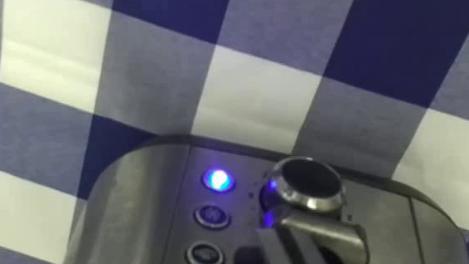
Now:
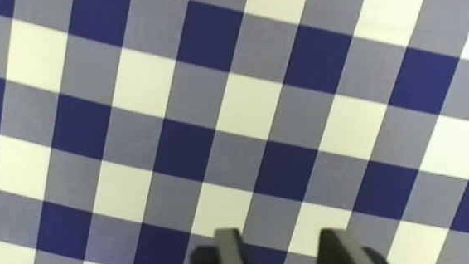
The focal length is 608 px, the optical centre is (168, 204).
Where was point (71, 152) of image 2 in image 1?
out of view
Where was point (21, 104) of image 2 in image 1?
out of view
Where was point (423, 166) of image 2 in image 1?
out of view
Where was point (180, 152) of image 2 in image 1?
out of view
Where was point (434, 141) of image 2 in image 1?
out of view
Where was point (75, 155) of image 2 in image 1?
out of view
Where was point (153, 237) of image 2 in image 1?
out of view
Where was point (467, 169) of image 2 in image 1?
out of view
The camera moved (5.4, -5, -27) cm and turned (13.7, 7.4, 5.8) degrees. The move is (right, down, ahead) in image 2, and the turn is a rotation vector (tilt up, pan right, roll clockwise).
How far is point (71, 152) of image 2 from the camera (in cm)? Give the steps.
Match in image 1: out of view, so can't triangulate
Estimated depth ≈ 46.8 cm
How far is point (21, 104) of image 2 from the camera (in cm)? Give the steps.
Match in image 1: out of view, so can't triangulate
Estimated depth ≈ 45.5 cm
